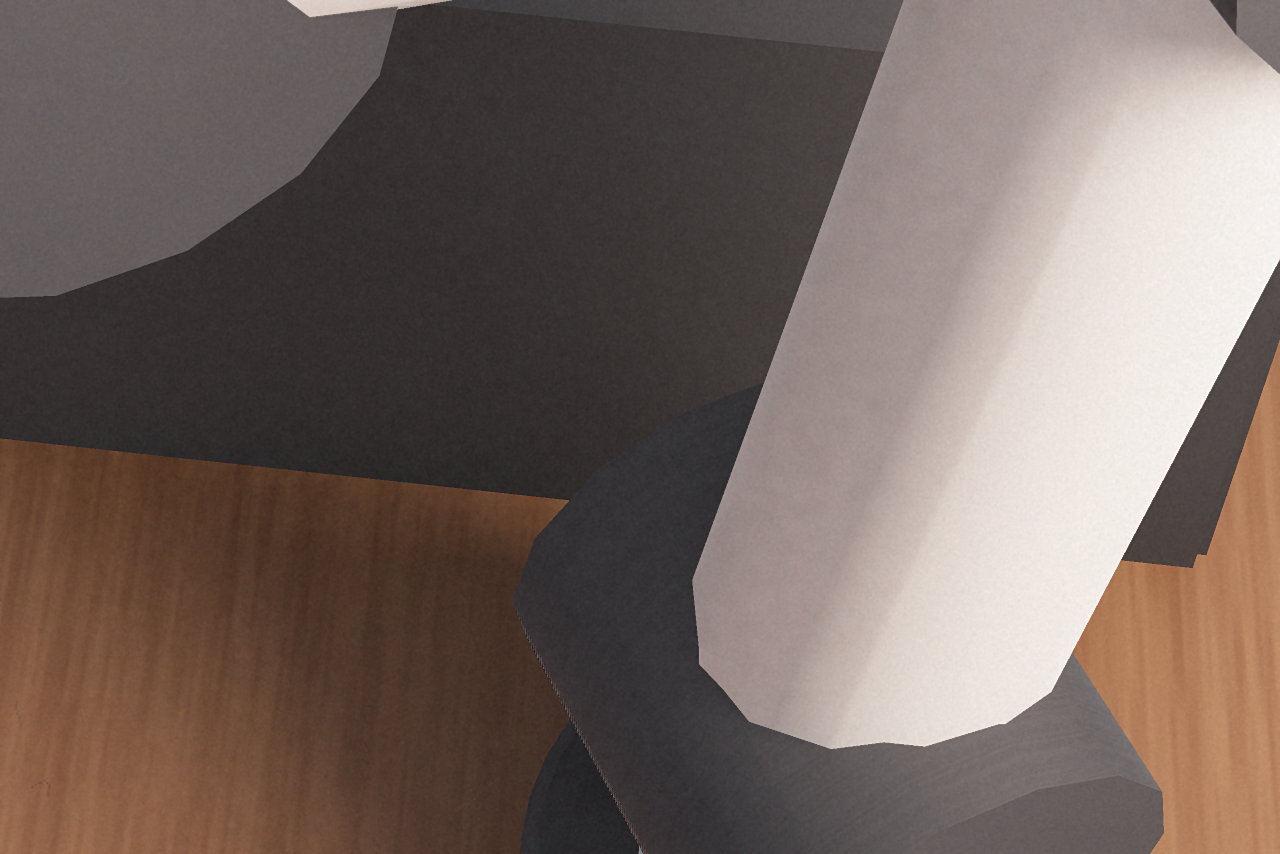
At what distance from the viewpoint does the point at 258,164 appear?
0.53 meters

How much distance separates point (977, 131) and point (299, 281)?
0.29 metres

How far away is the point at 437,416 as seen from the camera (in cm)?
83.2

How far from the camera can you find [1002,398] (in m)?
0.57

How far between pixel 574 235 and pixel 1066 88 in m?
0.26

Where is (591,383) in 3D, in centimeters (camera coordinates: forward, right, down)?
(81.4, -1.2, -1.1)

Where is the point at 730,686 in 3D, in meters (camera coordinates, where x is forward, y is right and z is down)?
(0.664, 0.018, 0.052)

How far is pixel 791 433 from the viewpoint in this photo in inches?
24.15

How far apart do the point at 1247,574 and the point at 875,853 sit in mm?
241

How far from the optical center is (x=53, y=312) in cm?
81.2

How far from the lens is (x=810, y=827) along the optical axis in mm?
650

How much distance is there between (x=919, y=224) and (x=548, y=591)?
0.18 metres

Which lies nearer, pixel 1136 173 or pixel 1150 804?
pixel 1136 173

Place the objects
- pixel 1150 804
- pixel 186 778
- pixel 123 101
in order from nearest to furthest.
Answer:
pixel 123 101 < pixel 1150 804 < pixel 186 778

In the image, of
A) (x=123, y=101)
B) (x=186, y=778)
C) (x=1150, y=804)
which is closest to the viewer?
(x=123, y=101)

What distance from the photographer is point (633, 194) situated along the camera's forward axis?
2.467 ft

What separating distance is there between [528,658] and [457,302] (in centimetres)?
9.6

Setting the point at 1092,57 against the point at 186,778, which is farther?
the point at 186,778

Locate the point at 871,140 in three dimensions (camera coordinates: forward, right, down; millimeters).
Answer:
(569, 39, -49)

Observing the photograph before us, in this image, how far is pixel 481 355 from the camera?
809 mm

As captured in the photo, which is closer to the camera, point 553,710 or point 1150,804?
point 1150,804

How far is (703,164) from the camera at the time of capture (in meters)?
0.74

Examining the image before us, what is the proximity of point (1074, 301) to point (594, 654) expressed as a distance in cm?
17.7
